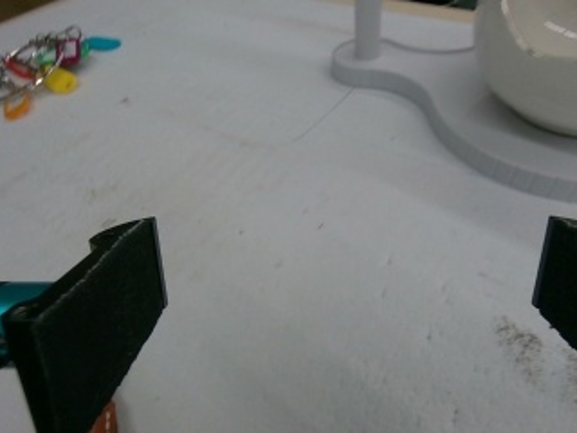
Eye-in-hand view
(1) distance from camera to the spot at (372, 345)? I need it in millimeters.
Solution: Maybe 168 millimeters.
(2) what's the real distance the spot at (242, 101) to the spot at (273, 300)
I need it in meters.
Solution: 0.182 meters or so.
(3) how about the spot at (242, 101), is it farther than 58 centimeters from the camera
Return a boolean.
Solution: false
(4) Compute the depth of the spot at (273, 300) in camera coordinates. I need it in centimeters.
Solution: The depth is 19.0 centimeters.
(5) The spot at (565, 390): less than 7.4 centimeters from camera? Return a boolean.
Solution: false
